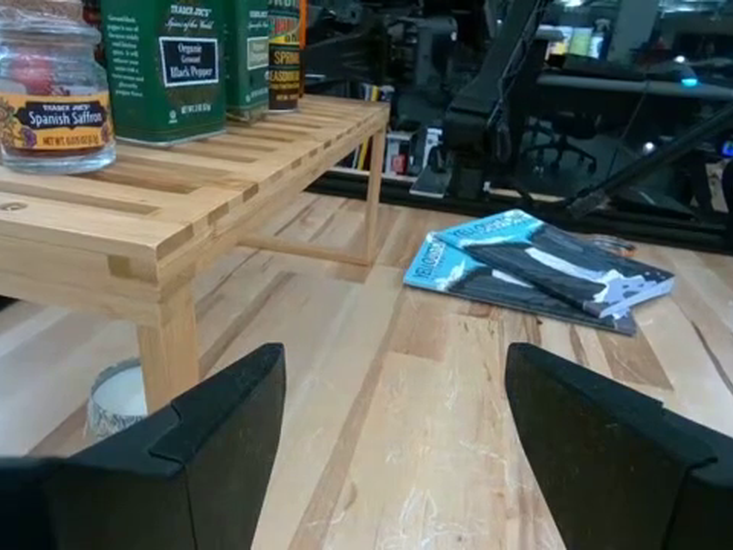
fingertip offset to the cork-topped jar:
Left 0.116 metres, up 0.066 metres, forward 0.091 metres.
